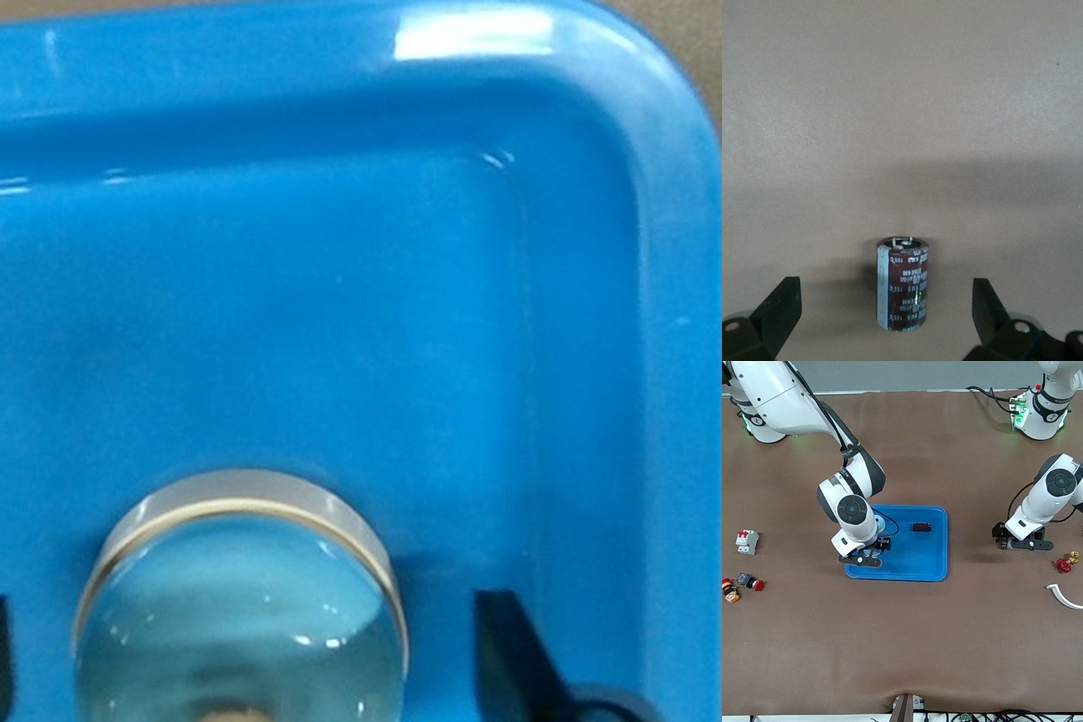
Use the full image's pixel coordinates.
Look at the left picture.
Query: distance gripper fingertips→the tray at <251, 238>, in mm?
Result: about 73 mm
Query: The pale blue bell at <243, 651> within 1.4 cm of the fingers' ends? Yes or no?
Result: no
